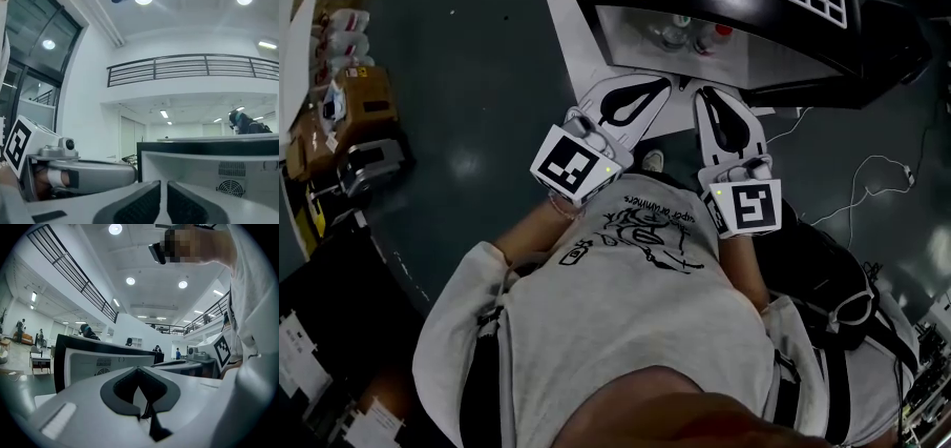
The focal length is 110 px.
### If you measured from the camera, would the surface at (x=224, y=74) or the round vent at (x=231, y=188) be closer?
A: the surface at (x=224, y=74) B: the round vent at (x=231, y=188)
B

### How far back from the lens is the surface at (x=108, y=104)?
A: 3.69 m B: 7.30 m C: 1.87 m
A

### Which is nearer to the camera, would you say: the surface at (x=243, y=175) or the railed balcony at (x=195, y=66)?
A: the railed balcony at (x=195, y=66) B: the surface at (x=243, y=175)
B

### what is distance of the surface at (x=131, y=66) to the camera
A: 3.58 m B: 5.75 m C: 1.39 m D: 2.23 m
A

### By what amount is the surface at (x=163, y=128) deeper than the surface at (x=179, y=172)?
A: 6.75 m B: 2.39 m C: 11.34 m D: 4.01 m
A

### please estimate depth for the surface at (x=91, y=110)
A: 1.43 m B: 3.07 m C: 6.56 m D: 0.67 m
B

